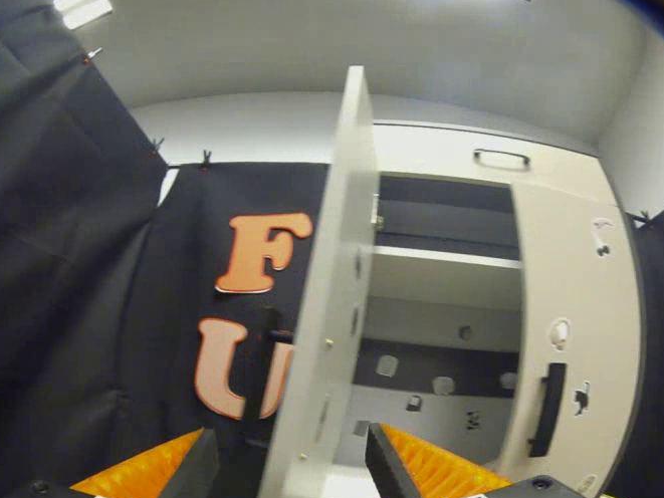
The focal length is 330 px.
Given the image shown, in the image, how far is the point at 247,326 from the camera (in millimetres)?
838

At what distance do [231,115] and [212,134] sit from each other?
0.227m

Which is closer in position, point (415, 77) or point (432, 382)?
point (432, 382)

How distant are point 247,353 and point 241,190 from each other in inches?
24.99

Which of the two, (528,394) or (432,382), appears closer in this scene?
(528,394)

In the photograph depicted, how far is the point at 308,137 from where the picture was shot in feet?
6.603

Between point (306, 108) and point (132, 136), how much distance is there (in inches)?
60.00

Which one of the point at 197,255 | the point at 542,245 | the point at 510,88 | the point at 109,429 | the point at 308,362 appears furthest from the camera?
the point at 510,88

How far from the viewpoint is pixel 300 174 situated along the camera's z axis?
43.10 inches

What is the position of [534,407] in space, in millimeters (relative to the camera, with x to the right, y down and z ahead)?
(280, 221, 315)

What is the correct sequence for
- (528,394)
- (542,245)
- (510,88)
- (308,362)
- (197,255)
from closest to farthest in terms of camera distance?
(308,362) < (528,394) < (542,245) < (197,255) < (510,88)

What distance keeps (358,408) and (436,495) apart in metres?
0.615

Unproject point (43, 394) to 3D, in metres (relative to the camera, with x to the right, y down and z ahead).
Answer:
(-0.643, 0.353, 0.428)

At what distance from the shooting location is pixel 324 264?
226mm

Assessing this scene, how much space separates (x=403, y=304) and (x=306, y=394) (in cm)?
54.3

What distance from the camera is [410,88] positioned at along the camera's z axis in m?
2.037

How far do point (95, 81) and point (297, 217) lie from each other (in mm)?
811

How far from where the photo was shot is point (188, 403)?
29.66 inches

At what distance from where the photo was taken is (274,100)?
7.197 feet

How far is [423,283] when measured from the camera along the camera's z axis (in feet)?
1.862

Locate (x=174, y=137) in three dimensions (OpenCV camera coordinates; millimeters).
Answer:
(-1190, -1040, 2171)

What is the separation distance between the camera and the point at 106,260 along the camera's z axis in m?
0.724

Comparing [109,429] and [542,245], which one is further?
[109,429]
